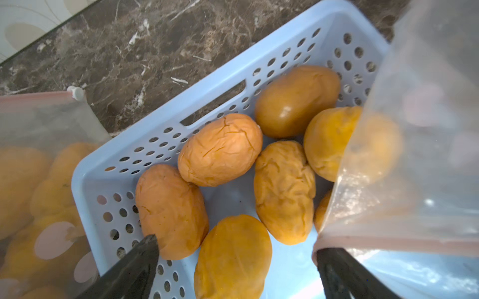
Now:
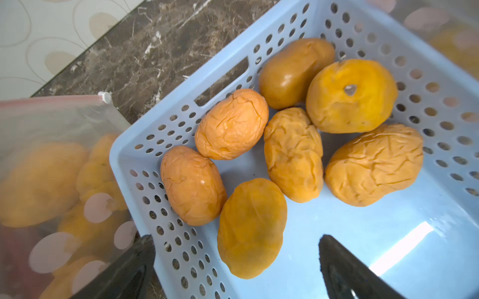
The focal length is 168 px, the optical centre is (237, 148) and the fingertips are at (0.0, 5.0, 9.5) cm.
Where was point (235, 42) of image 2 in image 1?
[233, 62]
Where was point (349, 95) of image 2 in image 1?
[354, 153]
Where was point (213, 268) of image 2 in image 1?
out of view
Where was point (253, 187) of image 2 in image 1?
[237, 229]
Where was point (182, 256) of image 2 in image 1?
[153, 296]
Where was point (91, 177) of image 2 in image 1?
[49, 200]
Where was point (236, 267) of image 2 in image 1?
out of view
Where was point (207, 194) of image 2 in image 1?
[186, 228]
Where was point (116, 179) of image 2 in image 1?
[79, 211]
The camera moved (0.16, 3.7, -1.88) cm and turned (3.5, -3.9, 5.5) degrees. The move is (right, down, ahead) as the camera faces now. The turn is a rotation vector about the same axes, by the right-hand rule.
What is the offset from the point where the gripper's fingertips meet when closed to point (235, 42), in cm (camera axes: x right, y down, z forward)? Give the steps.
Match in image 1: (233, 62)
Lens distortion: small
Corrected for the turn = (233, 62) rotated by (-3.5, 3.9, -5.5) degrees = (237, 75)
Disparity in y = 75 - 42 = 33 px
Pixels from centre = 75 - 148 = -73 px
Depth = (focal length * move down - pixels from centre * move ahead) / disparity = (168 * 3.7 - (-73) * (-1.88)) / 33 = (621.6 - 137.24) / 33 = 484.36 / 33 = 14.7 cm
Right of the camera ~ -0.2 cm
Down from the camera ~ -8.7 cm
Offset = (right, down, depth) - fingertips = (-0.2, -8.7, 14.7) - (0.0, 5.0, 9.5) = (-0.2, -13.7, 5.2) cm
Would the fingertips close on that exact spot? no
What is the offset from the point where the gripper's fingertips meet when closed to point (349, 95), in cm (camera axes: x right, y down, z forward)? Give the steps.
Match in image 1: (354, 153)
Lens distortion: small
Corrected for the turn = (354, 153) rotated by (-3.5, 3.9, -5.5) degrees = (373, 151)
Disparity in y = 151 - 95 = 56 px
Pixels from centre = 151 - 148 = 3 px
Depth = (focal length * move down - pixels from centre * move ahead) / disparity = (168 * 3.7 - 3 * (-1.88)) / 56 = (621.6 - (-5.64)) / 56 = 627.24 / 56 = 11.2 cm
Right of the camera ~ 7.5 cm
Down from the camera ~ -3.3 cm
Offset = (right, down, depth) - fingertips = (7.5, -3.3, 11.2) - (0.0, 5.0, 9.5) = (7.5, -8.3, 1.7) cm
Would the fingertips close on that exact spot? no
